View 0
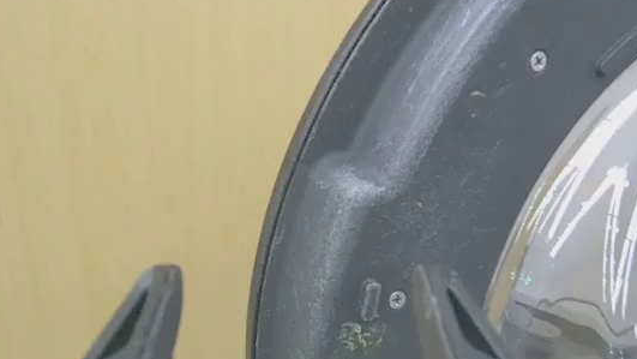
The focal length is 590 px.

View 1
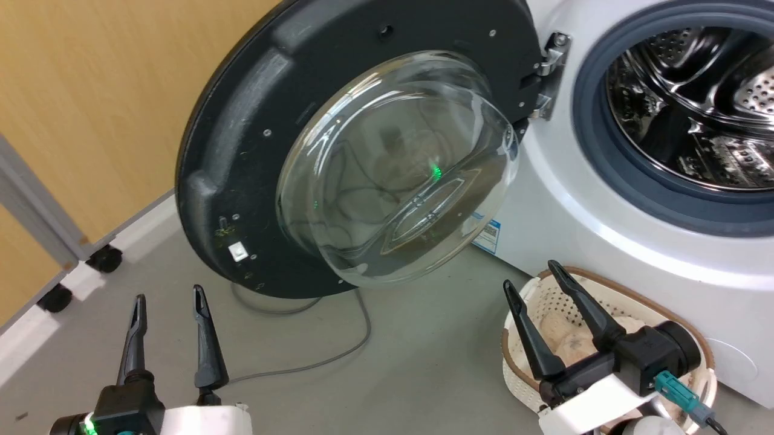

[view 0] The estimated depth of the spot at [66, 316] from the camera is 684 mm.
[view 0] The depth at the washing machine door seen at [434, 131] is 228 mm.
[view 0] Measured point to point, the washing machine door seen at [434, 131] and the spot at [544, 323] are 91 mm apart.
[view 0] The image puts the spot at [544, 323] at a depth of 236 mm.
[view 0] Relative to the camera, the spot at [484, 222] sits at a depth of 242 mm.
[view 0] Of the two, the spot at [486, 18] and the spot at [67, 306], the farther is the spot at [67, 306].
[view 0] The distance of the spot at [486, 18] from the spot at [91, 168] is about 551 mm.
